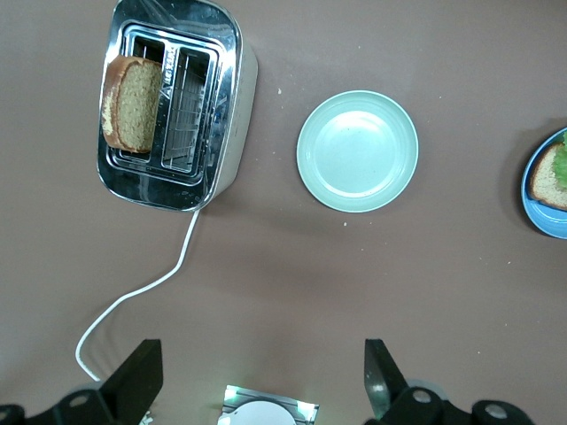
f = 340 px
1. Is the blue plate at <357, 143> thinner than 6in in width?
No
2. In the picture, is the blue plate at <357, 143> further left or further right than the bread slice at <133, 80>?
Right
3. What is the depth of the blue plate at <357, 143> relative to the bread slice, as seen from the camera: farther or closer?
Farther
